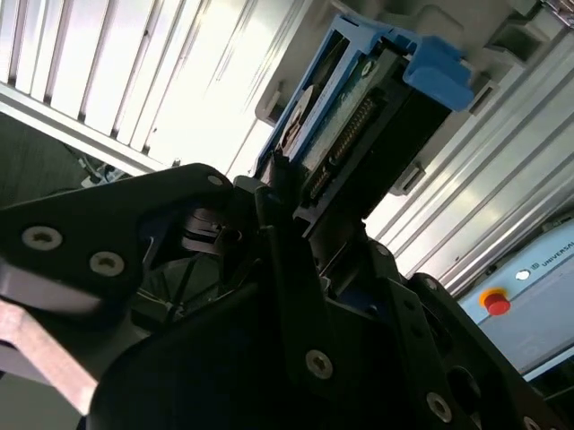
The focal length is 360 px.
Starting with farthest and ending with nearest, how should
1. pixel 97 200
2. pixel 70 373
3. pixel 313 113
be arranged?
1. pixel 313 113
2. pixel 97 200
3. pixel 70 373

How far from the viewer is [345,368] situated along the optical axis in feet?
0.23

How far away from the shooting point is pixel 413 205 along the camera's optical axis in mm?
461

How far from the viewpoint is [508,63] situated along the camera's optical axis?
1.096ft

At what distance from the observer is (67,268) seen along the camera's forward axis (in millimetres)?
64

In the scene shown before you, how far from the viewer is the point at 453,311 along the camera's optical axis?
0.355ft

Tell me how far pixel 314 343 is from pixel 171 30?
0.39 m

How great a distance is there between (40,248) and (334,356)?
59 millimetres

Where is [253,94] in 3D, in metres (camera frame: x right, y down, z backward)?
(-0.035, -0.133, -0.396)

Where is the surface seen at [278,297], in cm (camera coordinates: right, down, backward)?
(-0.1, 1.8, -7.6)

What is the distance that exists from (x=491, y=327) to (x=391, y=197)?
26.0 centimetres

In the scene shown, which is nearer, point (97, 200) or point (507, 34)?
point (97, 200)

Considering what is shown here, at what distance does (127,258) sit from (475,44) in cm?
39.6

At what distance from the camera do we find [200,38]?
1.210 feet

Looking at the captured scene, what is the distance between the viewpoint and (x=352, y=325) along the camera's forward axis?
85 millimetres

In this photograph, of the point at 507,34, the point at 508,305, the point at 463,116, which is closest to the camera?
the point at 507,34

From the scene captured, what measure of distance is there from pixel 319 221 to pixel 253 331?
0.06 meters

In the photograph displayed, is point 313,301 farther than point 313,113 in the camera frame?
No

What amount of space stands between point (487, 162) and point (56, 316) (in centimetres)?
46.6

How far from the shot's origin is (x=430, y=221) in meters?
0.47

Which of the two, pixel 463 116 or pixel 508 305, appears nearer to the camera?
pixel 463 116

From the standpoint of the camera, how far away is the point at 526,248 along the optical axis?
44.7 cm

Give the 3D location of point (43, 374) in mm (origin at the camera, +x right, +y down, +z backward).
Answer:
(-45, 30, -65)
